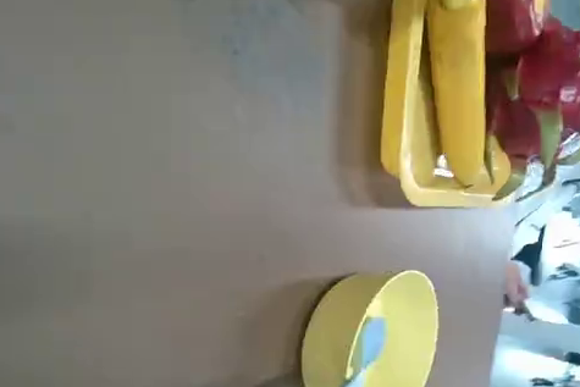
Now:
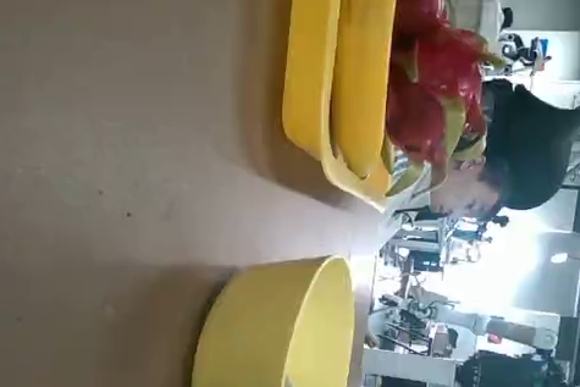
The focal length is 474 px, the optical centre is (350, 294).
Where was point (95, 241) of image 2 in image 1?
[234, 277]
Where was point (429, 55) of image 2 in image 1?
[532, 70]
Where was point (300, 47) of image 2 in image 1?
[391, 104]
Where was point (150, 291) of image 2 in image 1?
[270, 300]
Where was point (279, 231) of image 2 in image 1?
[381, 242]
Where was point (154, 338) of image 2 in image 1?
[273, 329]
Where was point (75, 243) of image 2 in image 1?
[222, 280]
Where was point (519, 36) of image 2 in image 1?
out of view
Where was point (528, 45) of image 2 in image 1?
out of view
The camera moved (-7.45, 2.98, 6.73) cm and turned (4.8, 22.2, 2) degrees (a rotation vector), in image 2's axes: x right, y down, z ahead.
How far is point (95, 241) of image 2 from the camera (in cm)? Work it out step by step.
Same point in image 1: (234, 277)
Lens distortion: small
With the camera's turn undone = (234, 277) rotated by (-4.8, -22.2, -2) degrees = (6, 326)
Shift in x = 6 - 95 = -89 px
Pixels from centre = 6 - 350 = -344 px
Depth = (focal length × move right - pixels from centre × move ahead) / shift = (474 × (-7.45) - (-344) × 6.73) / (-89) = (-3531.3 - (-2315.12)) / (-89) = -1216.18 / (-89) = 13.7 cm
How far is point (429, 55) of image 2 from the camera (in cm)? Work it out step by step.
Same point in image 1: (532, 70)
Lens distortion: small
With the camera's turn undone = (532, 70) rotated by (-4.8, -22.2, -2) degrees = (331, 127)
Shift in x = 331 - 429 = -98 px
Pixels from centre = 331 - 350 = -19 px
Depth = (focal length × move right - pixels from centre × move ahead) / shift = (474 × (-7.45) - (-19) × 6.73) / (-98) = (-3531.3 - (-127.87)) / (-98) = -3403.43 / (-98) = 34.7 cm
